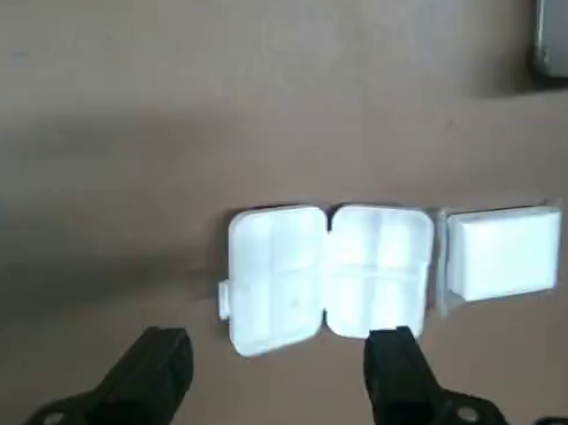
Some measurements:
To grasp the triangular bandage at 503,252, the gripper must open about 10 centimeters.
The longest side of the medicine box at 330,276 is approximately 16 centimeters.
